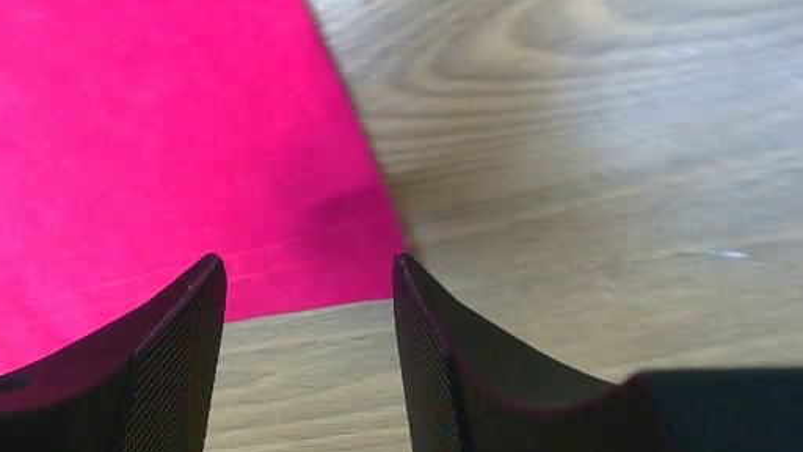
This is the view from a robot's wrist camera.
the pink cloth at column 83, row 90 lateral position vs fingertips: Left 67 millimeters
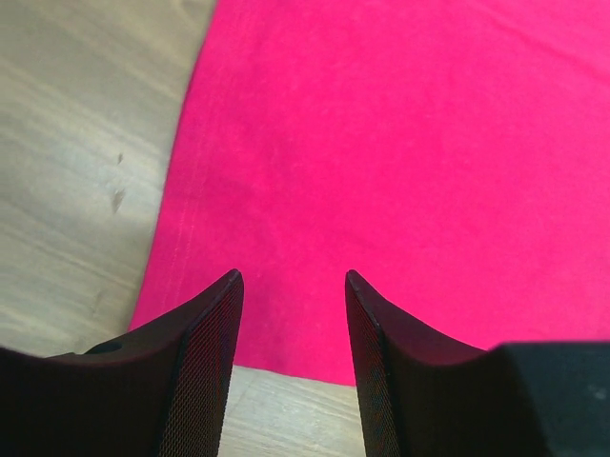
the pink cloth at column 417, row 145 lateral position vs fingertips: Right 97 millimeters
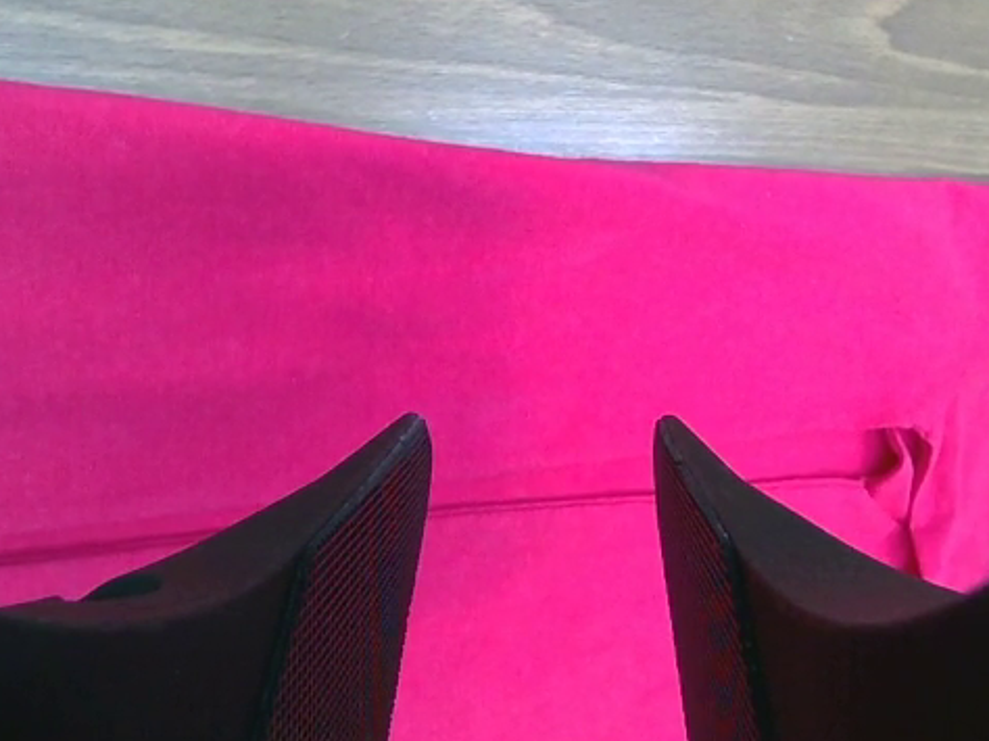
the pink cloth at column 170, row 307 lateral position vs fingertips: Left 94 millimeters
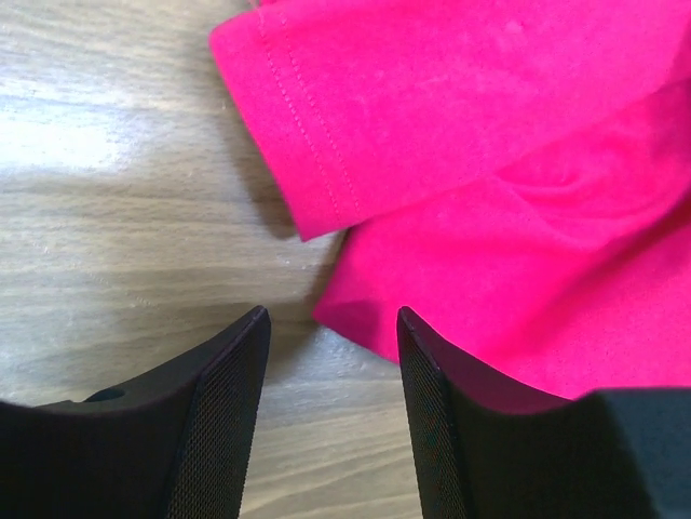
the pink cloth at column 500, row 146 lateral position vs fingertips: Right 62 millimeters
